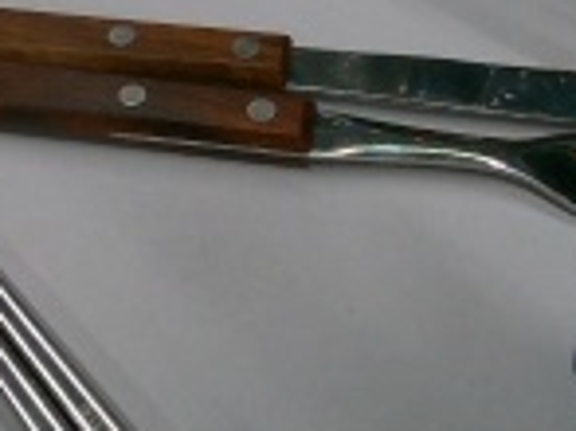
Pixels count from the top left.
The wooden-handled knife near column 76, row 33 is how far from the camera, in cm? The depth is 18.2 centimetres.
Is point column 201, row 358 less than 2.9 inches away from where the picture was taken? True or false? False.
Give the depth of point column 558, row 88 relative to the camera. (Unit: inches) About 7.5 inches from the camera.
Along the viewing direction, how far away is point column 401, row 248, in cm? 16.8 centimetres.
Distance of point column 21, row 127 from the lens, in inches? It's about 6.9 inches away.
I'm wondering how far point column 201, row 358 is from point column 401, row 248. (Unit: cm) Straight line: 4.3 centimetres.
